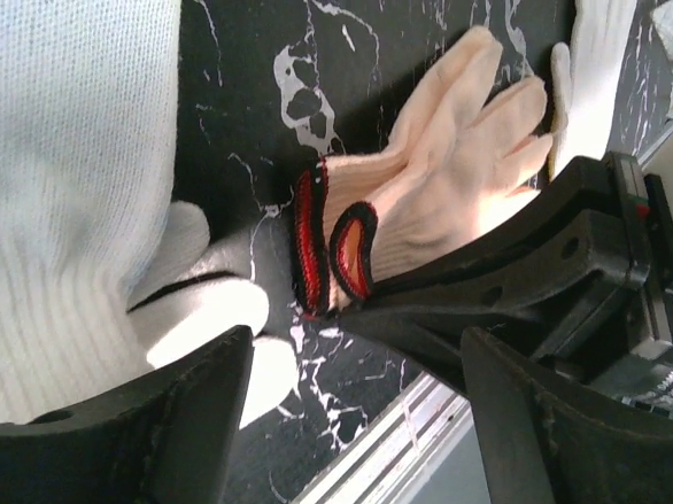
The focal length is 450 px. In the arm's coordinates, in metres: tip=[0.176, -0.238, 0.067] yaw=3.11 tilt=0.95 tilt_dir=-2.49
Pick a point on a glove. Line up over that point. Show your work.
Glove: pixel (586, 77)
Spot straight below the gripper: (268, 299)
Offset right in the image ≈ 0.294 m
Offset up in the image ≈ 0.102 m
Image right, in the arm's axes = (cos(yaw), sin(yaw)) = (cos(3.11), sin(3.11)) = (-1.000, 0.032)
Image up, in the arm's axes = (-sin(yaw), cos(yaw)) = (-0.032, -1.000)
Move = offset right × image right + offset up × image up = 0.294 × (-1.000, 0.032) + 0.102 × (-0.032, -1.000) = (-0.297, -0.093) m
Target = tip + move = (0.176, -0.238) + (-0.297, -0.093) = (-0.121, -0.331) m
Distance to move = √((-0.297)² + (-0.093)²) = 0.311 m
Already lined up (within 0.02 m)? 0.311 ≥ 0.02, so no
